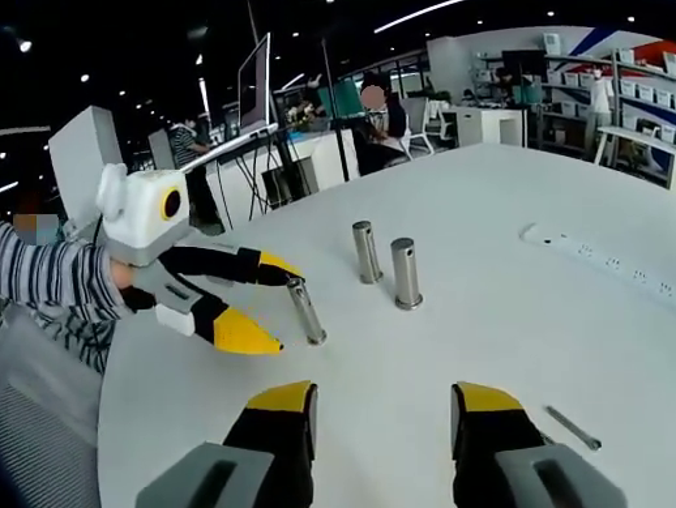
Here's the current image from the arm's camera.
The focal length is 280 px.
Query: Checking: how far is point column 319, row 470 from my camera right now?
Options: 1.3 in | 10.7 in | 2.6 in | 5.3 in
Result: 5.3 in
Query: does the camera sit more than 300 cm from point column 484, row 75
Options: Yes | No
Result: Yes
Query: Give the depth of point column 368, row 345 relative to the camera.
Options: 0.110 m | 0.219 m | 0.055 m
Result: 0.219 m
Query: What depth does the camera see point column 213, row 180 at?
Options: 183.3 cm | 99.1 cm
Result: 183.3 cm
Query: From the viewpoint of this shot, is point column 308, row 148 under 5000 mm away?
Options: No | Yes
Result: Yes
